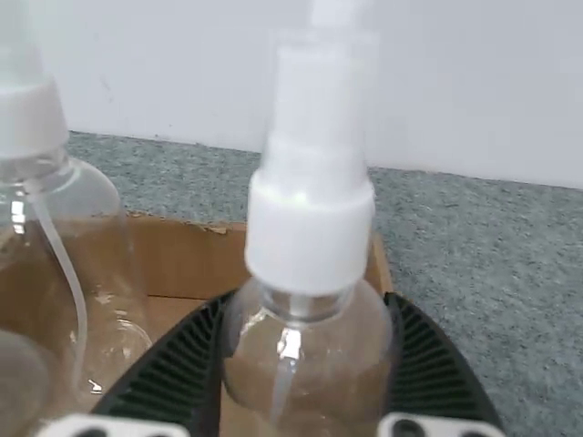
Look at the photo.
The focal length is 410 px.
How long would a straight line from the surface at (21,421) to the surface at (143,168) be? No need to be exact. About 18 centimeters.
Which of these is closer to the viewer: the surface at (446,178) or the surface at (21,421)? The surface at (21,421).
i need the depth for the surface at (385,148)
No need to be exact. About 31 centimeters.
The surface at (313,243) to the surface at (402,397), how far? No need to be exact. About 4 centimeters.
